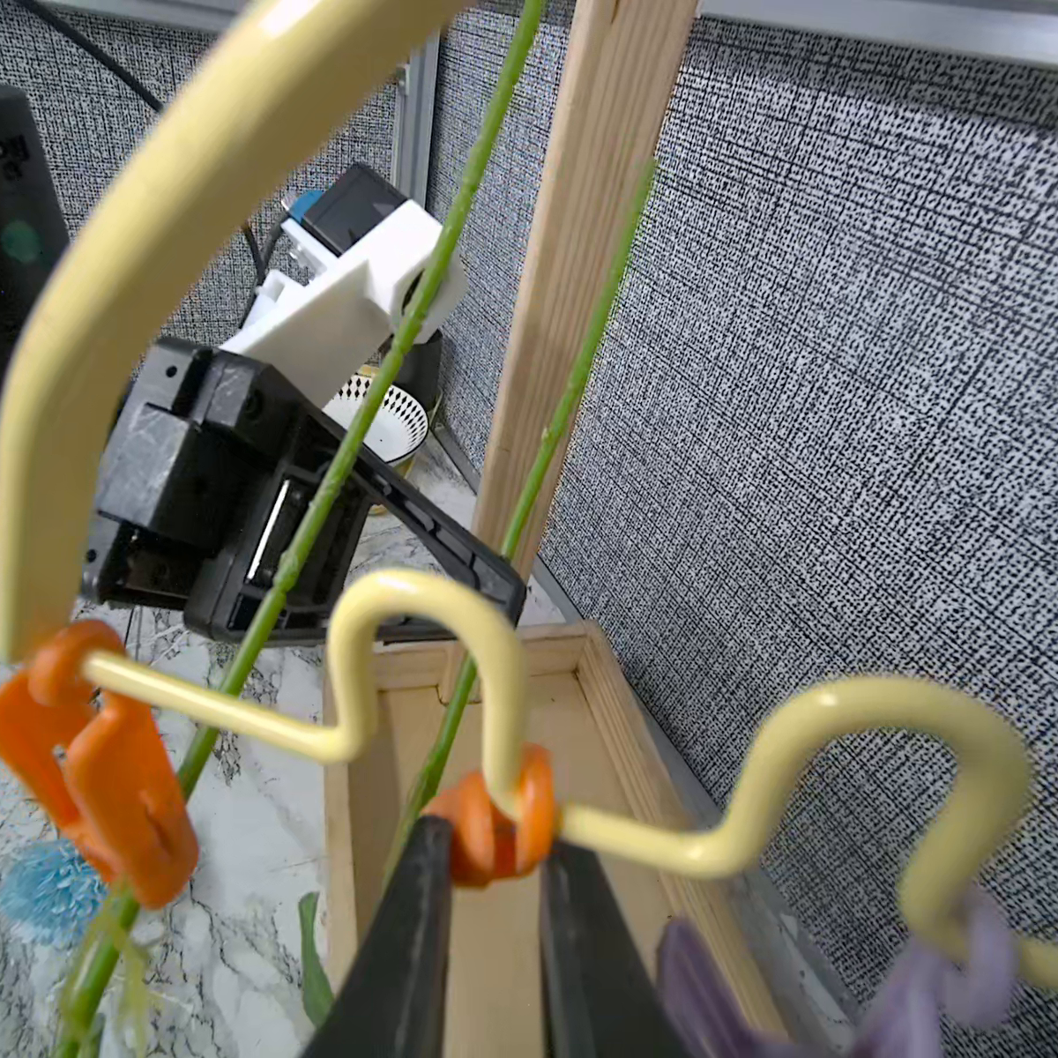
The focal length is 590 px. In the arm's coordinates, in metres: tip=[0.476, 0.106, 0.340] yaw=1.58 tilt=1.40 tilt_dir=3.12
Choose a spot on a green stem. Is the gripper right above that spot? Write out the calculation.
Green stem: pixel (292, 563)
Where the gripper would land: (496, 852)
Gap right in the image ≈ -0.052 m
Gap up in the image ≈ 0.071 m
Image right, in the arm's axes = (cos(yaw), sin(yaw)) = (cos(1.58), sin(1.58)) = (-0.009, 1.000)
Image up, in the arm's axes = (-sin(yaw), cos(yaw)) = (-1.000, -0.009)
Move = gap right × image right + gap up × image up = -0.052 × (-0.009, 1.000) + 0.071 × (-1.000, -0.009) = (-0.071, -0.053) m
Target = tip + move = (0.476, 0.106) + (-0.071, -0.053) = (0.405, 0.053) m
Distance to move = √((-0.071)² + (-0.053)²) = 0.089 m
Lined up (within 0.02 m)? 0.089 ≥ 0.02, so no
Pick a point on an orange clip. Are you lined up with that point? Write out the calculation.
Orange clip: pixel (127, 821)
Where the gripper would land: (496, 852)
Gap right in the image ≈ -0.064 m
Gap up in the image ≈ 0.009 m
Image right, in the arm's axes = (cos(yaw), sin(yaw)) = (cos(1.58), sin(1.58)) = (-0.009, 1.000)
Image up, in the arm's axes = (-sin(yaw), cos(yaw)) = (-1.000, -0.009)
Move = gap right × image right + gap up × image up = -0.064 × (-0.009, 1.000) + 0.009 × (-1.000, -0.009) = (-0.008, -0.064) m
Target = tip + move = (0.476, 0.106) + (-0.008, -0.064) = (0.468, 0.042) m
Distance to move = √((-0.008)² + (-0.064)²) = 0.064 m
Lined up (within 0.02 m)? 0.064 ≥ 0.02, so no
